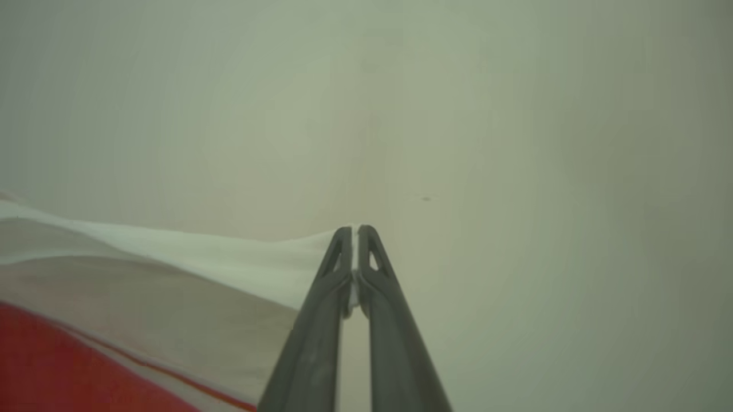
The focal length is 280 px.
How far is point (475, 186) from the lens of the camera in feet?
1.261
